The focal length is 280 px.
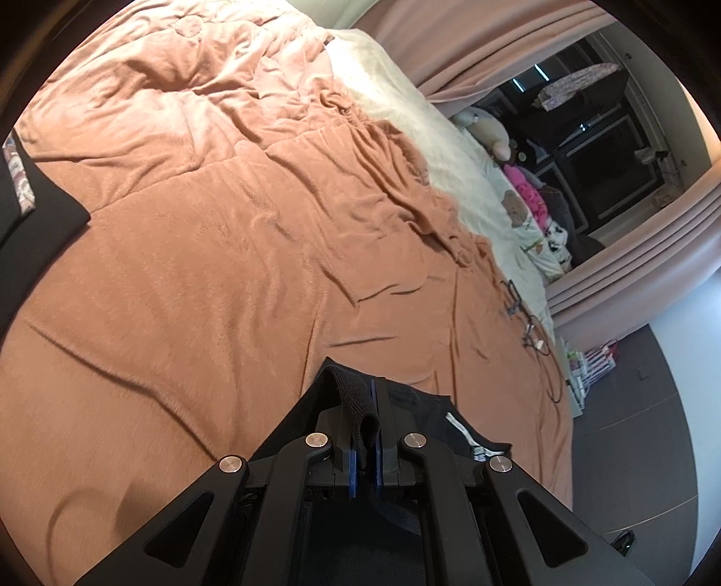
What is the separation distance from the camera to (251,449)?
160 mm

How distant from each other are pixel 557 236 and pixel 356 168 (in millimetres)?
1469

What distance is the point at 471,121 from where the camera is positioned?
40.25 inches

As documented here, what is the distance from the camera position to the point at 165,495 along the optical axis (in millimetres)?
106

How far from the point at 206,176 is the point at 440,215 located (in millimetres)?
415

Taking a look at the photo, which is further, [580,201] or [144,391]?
[580,201]

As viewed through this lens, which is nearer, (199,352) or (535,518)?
(535,518)

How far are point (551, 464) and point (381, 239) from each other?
68.2 cm

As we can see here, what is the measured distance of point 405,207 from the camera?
1.435 ft

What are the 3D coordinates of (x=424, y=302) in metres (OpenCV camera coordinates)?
(0.091, -0.016, 0.399)

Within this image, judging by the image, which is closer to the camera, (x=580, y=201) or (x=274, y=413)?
(x=274, y=413)

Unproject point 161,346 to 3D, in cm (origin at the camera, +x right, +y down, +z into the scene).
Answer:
(-13.4, 2.2, 14.8)

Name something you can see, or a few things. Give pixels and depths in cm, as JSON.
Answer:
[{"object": "black garment", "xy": [419, 406], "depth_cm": 28.6}, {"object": "orange blanket", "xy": [225, 271], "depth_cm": 21.2}]

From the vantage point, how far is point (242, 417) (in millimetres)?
167

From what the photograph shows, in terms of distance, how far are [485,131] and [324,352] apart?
137.9 cm

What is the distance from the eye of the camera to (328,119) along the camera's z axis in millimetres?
460

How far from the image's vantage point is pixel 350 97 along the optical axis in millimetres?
526

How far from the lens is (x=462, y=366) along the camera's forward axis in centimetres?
39.5
